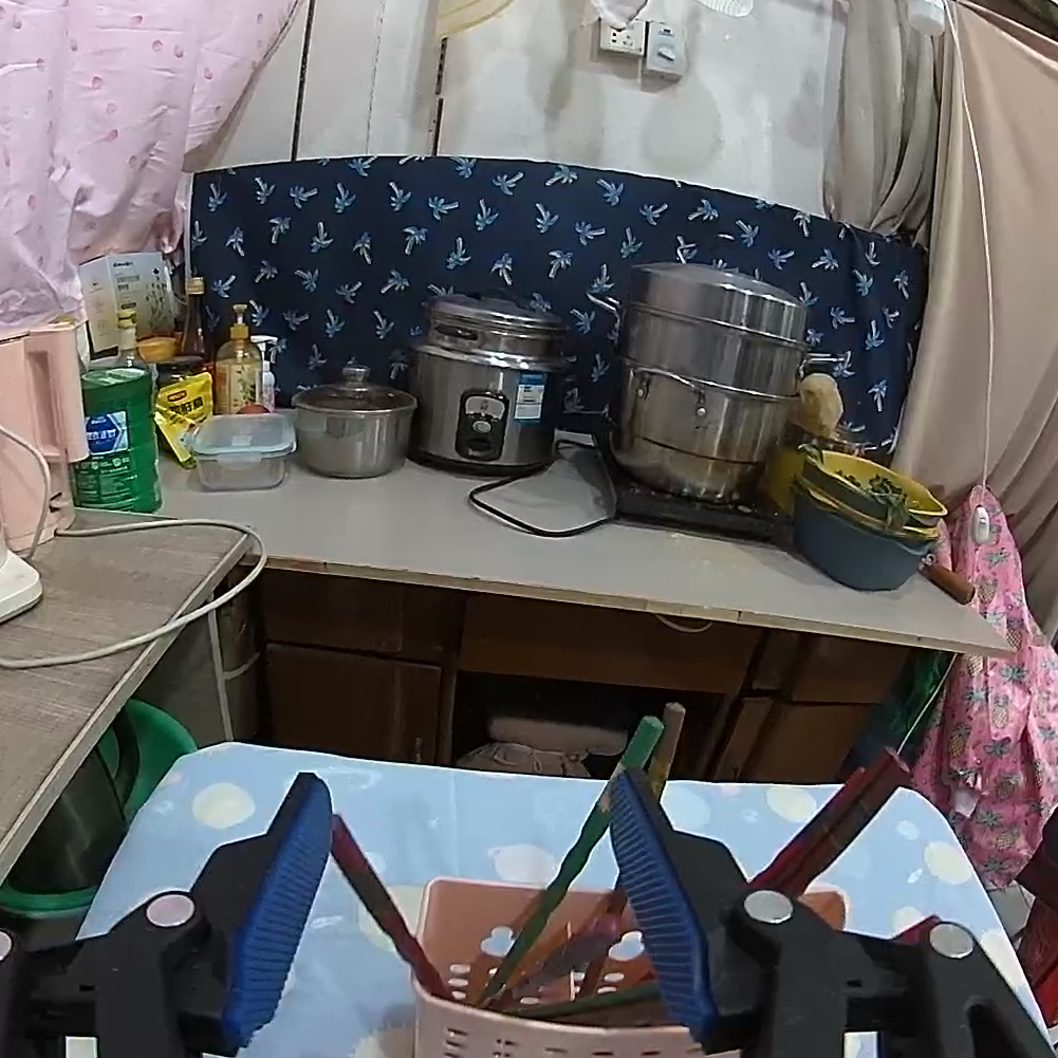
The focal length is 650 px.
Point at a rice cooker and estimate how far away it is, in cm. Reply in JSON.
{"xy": [485, 386], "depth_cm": 90.1}
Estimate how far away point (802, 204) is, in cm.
101.5
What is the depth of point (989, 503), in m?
0.936
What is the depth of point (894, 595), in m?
0.804
